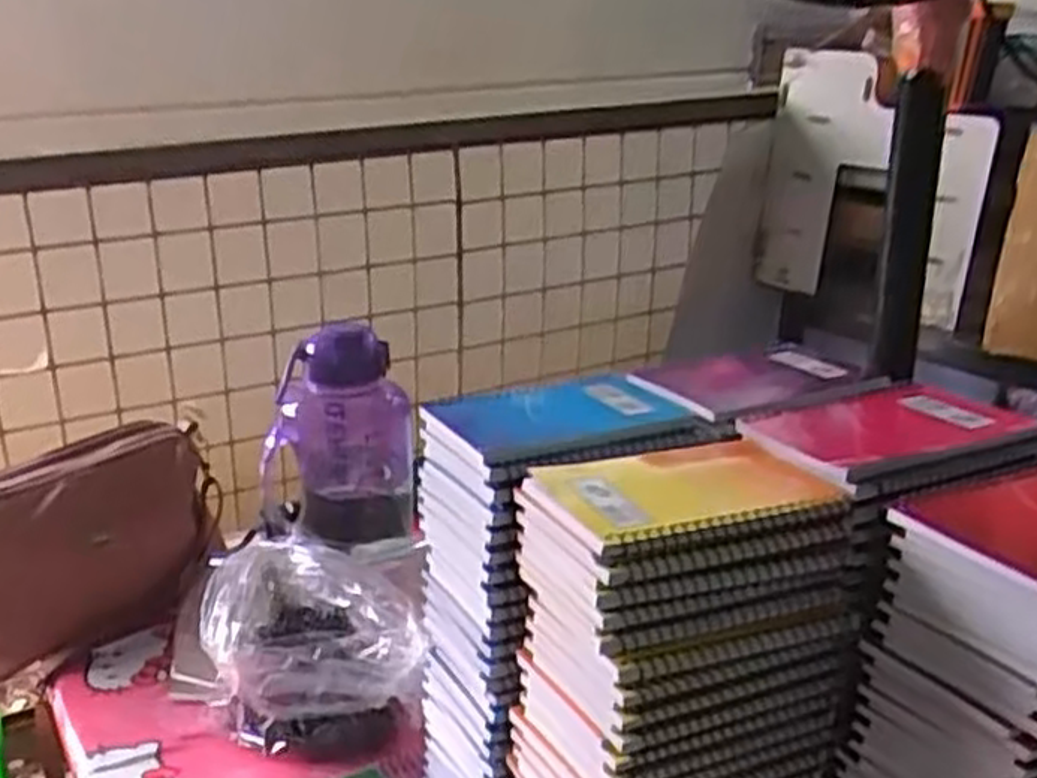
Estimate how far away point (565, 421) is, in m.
0.58
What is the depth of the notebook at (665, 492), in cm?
50.8
